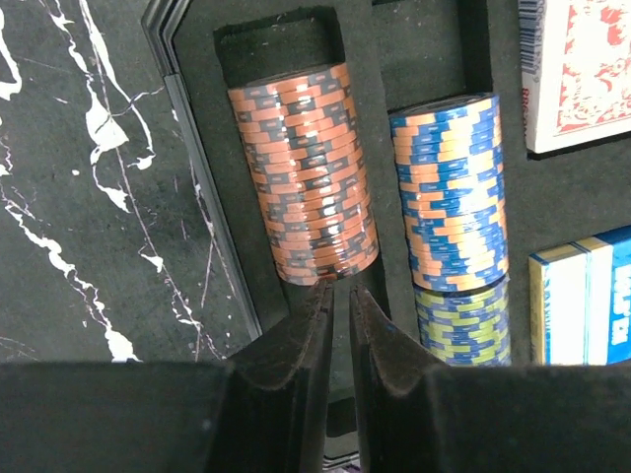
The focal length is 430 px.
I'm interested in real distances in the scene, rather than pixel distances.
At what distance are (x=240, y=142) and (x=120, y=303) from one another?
115 millimetres

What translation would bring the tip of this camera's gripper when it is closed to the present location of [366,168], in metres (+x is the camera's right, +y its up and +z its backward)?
(0.010, 0.043, -0.004)

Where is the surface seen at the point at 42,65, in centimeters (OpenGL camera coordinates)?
(-10.7, 6.7, -17.4)

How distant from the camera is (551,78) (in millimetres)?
140

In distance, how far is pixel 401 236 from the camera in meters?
0.163

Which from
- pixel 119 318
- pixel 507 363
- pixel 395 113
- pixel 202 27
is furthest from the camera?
pixel 119 318

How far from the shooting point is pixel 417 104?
0.169 meters

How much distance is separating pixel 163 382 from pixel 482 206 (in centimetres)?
13.3

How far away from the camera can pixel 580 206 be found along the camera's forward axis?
170 millimetres

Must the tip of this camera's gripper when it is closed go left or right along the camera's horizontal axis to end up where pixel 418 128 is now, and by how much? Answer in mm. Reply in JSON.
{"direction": "right", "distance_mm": 25}

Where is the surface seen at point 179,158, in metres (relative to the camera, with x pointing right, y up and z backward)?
(-0.060, 0.035, -0.193)

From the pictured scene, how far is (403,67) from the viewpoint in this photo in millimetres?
164

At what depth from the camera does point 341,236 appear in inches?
5.65

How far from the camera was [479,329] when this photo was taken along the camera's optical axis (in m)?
0.163

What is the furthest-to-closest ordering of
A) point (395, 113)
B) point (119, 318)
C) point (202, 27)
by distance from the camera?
point (119, 318), point (395, 113), point (202, 27)

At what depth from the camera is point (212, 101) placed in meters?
0.139

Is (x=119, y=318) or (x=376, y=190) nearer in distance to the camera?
(x=376, y=190)

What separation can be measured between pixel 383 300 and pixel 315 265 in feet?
0.150

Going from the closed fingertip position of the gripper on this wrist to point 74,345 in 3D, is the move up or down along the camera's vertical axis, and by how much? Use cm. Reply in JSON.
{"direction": "down", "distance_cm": 3.4}

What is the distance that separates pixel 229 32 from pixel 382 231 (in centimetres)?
8.7

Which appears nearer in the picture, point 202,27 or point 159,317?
point 202,27

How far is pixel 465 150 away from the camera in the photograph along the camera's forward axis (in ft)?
0.449

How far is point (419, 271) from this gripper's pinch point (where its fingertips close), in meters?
0.036

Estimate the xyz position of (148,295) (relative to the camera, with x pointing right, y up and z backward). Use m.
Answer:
(-0.081, -0.029, -0.213)

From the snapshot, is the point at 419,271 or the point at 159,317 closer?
the point at 419,271

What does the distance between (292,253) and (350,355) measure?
0.082 m
